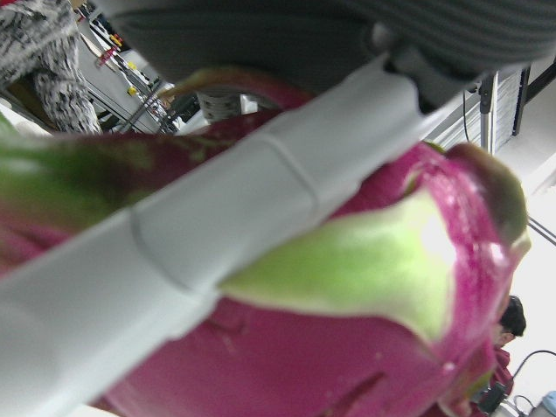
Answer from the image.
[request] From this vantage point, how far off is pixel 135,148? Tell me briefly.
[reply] 8.1 cm or so.
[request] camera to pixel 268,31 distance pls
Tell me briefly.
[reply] Close to 8.2 cm.
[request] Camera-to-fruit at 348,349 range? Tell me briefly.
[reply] 7.9 cm or so.
